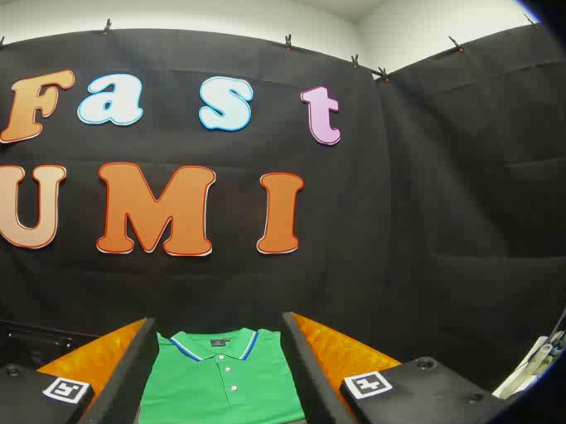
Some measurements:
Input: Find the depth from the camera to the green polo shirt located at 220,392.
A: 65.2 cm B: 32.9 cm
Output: B
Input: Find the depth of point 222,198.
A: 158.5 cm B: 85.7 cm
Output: B
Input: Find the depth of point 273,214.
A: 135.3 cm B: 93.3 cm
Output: B
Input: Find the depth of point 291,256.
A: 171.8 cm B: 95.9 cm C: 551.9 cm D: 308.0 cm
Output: B
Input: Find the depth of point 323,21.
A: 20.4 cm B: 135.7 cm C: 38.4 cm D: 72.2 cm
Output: B
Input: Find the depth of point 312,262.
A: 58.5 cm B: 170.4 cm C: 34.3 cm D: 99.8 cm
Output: D
